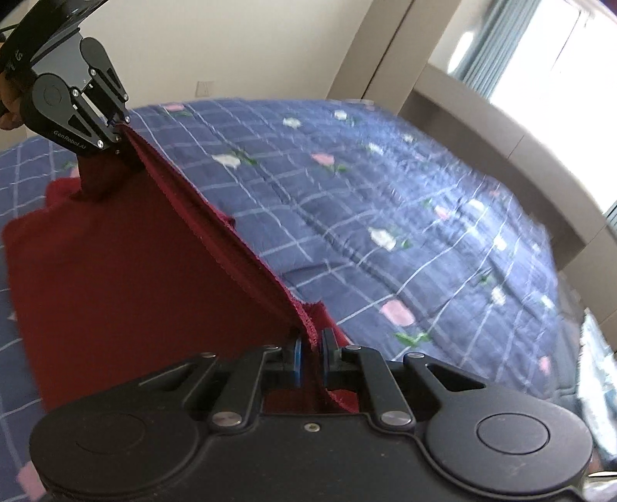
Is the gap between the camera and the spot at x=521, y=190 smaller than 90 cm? No
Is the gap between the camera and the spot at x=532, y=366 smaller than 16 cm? No
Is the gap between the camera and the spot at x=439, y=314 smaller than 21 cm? No
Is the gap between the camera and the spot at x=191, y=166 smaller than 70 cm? Yes
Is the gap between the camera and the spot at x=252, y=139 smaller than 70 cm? Yes
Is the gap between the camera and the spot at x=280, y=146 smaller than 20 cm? No
